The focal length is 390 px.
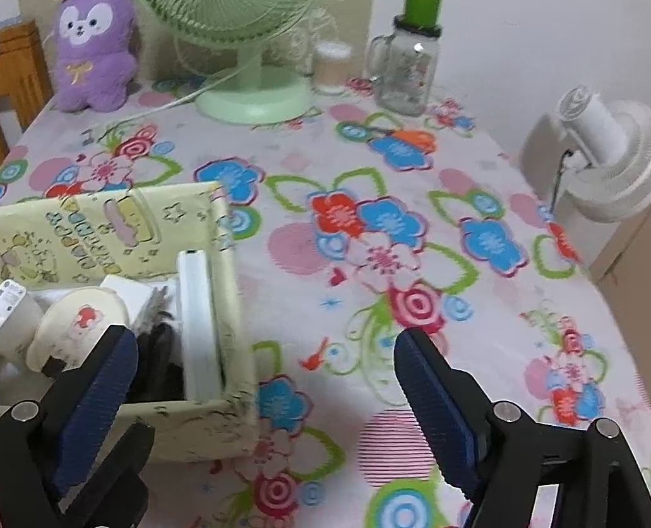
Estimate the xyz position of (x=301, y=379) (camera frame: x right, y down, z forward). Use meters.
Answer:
(-0.015, 0.082, 0.266)

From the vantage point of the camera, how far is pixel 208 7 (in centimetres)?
33.0

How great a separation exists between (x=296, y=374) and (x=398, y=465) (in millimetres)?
97

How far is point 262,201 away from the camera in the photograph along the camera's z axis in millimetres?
381

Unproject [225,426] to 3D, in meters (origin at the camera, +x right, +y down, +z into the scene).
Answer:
(-0.043, 0.075, 0.162)

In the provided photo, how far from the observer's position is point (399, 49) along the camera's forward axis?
19.08 inches

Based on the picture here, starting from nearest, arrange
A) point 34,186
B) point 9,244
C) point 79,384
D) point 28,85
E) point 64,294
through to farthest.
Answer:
point 79,384 → point 9,244 → point 64,294 → point 34,186 → point 28,85

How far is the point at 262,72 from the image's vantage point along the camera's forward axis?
0.536m

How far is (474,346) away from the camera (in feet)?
0.990

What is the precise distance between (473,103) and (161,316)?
0.721 meters

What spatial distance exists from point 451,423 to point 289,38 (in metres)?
0.632

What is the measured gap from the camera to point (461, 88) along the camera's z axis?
681 mm

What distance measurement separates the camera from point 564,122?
0.626 m

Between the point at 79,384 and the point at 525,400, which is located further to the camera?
the point at 525,400

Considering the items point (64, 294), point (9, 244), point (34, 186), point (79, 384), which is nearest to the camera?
point (79, 384)

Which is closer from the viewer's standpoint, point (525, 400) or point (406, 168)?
point (525, 400)

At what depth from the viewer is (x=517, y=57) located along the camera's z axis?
637 millimetres

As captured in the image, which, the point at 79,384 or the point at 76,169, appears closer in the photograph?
the point at 79,384

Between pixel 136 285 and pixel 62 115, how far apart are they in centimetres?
41.3

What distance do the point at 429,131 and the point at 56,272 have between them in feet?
1.630

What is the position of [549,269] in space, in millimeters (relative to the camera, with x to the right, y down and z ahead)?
(244, 11, 373)

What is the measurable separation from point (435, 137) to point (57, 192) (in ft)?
1.626

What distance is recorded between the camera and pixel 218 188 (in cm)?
24.0
